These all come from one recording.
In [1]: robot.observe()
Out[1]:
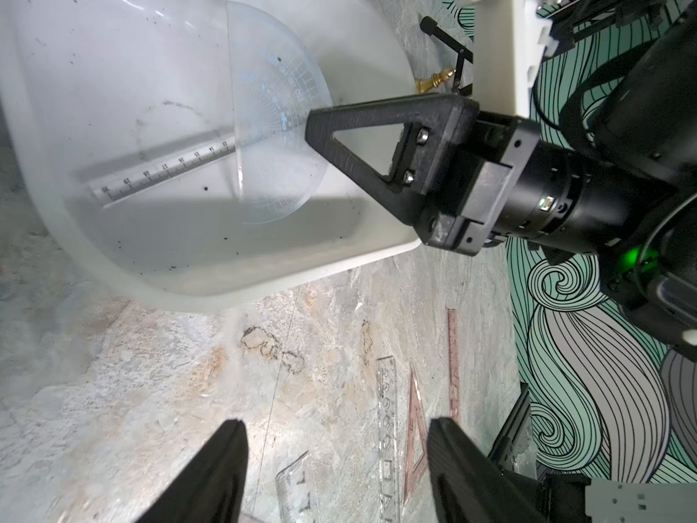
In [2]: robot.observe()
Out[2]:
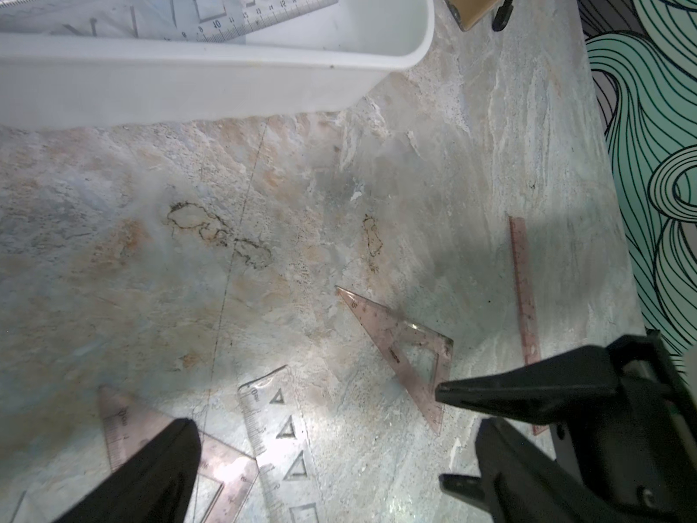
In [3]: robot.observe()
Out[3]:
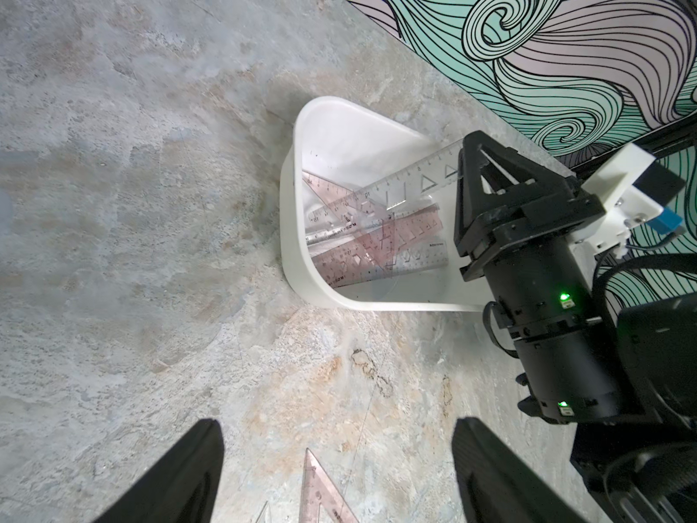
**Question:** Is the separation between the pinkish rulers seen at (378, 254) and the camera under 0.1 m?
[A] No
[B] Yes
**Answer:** [A]

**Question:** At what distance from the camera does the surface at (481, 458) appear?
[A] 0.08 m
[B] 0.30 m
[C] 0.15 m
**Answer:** [A]

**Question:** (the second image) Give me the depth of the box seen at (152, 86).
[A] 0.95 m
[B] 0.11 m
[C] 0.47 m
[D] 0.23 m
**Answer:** [B]

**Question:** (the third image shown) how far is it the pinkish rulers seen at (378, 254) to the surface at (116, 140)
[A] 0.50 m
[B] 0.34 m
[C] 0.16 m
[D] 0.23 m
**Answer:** [D]

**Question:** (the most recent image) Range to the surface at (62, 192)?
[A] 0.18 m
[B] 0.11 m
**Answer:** [A]

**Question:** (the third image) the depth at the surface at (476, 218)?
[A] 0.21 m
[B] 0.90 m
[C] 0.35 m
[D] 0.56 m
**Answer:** [A]

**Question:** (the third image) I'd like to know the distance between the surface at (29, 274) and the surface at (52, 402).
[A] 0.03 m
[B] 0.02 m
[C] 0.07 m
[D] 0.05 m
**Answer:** [C]

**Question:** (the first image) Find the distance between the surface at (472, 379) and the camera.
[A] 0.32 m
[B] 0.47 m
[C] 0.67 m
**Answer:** [B]

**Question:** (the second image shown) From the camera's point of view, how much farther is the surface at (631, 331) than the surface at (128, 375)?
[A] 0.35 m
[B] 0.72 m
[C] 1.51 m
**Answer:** [A]

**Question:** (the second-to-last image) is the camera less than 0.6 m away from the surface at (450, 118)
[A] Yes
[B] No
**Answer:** [A]

